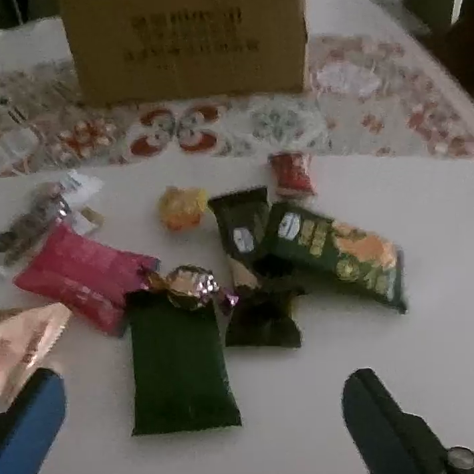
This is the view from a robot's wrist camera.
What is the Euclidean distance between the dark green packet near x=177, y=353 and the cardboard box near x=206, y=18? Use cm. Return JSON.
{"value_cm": 29.5}

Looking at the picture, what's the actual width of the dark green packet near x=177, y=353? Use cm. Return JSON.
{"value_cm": 4.8}

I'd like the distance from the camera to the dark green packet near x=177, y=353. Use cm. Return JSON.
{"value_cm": 21.2}

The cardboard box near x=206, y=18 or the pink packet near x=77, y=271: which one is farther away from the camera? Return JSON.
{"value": "cardboard box"}

